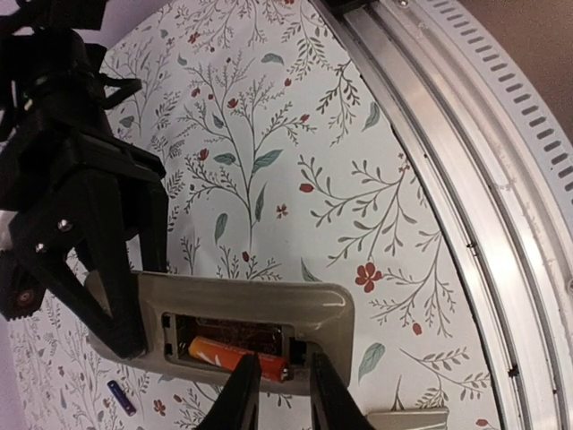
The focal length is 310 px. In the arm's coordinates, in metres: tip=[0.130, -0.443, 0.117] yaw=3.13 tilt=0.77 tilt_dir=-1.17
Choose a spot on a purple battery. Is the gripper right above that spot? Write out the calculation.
Purple battery: at (116, 390)
Where the gripper would land: (298, 360)
Offset right in the picture ≈ -0.230 m
Offset up in the picture ≈ -0.091 m
Picture right, in the arm's axes = (cos(yaw), sin(yaw)) = (cos(3.13), sin(3.13)) = (-1.000, 0.012)
Picture up, in the arm's axes = (-sin(yaw), cos(yaw)) = (-0.012, -1.000)
Move = offset right × picture right + offset up × picture up = -0.230 × (-1.000, 0.012) + (-0.091) × (-0.012, -1.000) = (0.231, 0.088) m
Goal = tip + move = (0.130, -0.443) + (0.231, 0.088) = (0.361, -0.355) m
Length of the move = √(0.231² + 0.088²) = 0.247 m
Lined up (within 0.02 m)? 0.247 ≥ 0.02, so no
